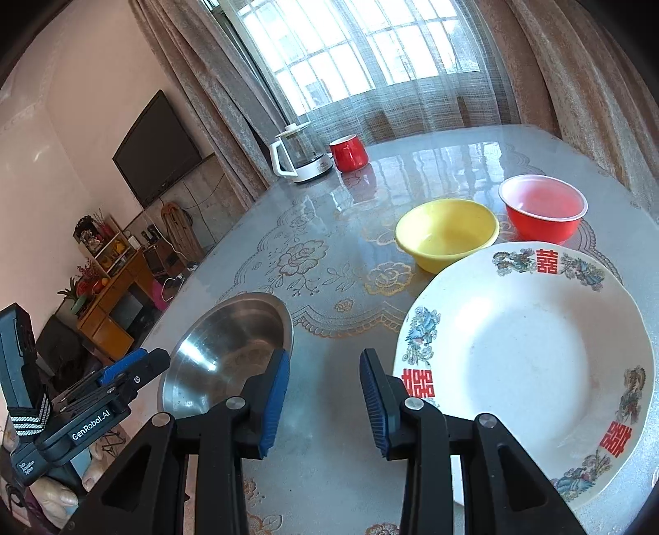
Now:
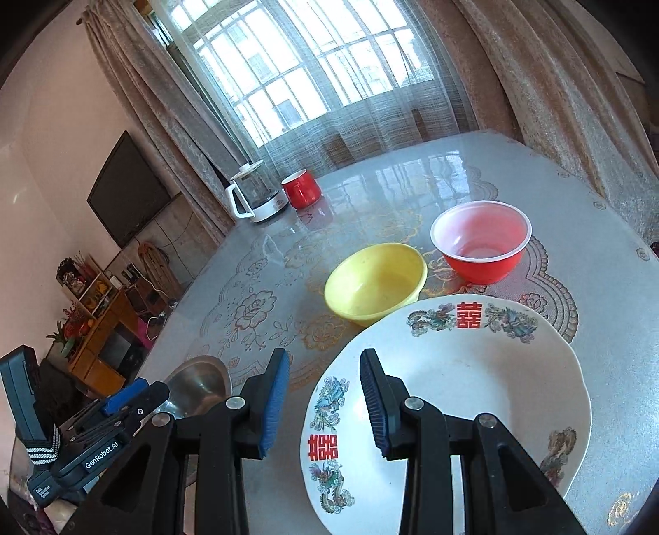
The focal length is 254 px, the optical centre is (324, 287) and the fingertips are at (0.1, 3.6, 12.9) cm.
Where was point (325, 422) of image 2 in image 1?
[419, 355]
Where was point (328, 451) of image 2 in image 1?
[424, 388]
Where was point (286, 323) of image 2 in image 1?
[342, 270]
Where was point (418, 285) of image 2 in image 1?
[492, 236]
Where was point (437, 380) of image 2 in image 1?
[519, 321]
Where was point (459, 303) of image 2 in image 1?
[538, 249]
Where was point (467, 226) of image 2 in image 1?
[531, 192]
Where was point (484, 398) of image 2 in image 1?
[561, 341]
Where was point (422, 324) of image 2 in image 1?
[507, 264]
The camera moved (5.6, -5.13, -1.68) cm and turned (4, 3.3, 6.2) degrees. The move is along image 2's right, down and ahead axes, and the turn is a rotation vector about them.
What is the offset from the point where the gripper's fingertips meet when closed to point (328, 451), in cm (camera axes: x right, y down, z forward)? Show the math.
Same point in image 1: (424, 388)
Lens distortion: too large to triangulate
Estimated depth ≈ 15.1 cm
Right of the camera ≈ 0.3 cm
Down from the camera ≈ 11.5 cm
From the fingertips = (right, down, depth) − fingertips = (0.3, 11.5, 15.1) − (0.1, 3.6, 12.9) = (0.2, 7.9, 2.2) cm
Between the fingers? no
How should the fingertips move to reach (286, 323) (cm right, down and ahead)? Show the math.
Same point in image 1: (342, 270)
Lens distortion: small
Without the rotation = (342, 270) rotated by (-4, -3.3, -6.2) degrees = (326, 287)
Disparity in x = 326 − 286 = 40 px
Pixels from centre = 326 − 324 = 2 px
Depth = (focal length × move right − pixels from centre × move ahead) / disparity = (254 × 5.6 − 2 × (-1.68)) / 40 = (1422.4 − (-3.36)) / 40 = 1425.76 / 40 = 35.6 cm
Right of the camera ≈ -5.4 cm
Down from the camera ≈ 5.2 cm
From the fingertips = (right, down, depth) − fingertips = (-5.4, 5.2, 35.6) − (0.1, 3.6, 12.9) = (-5.5, 1.6, 22.7) cm
Between the fingers? no
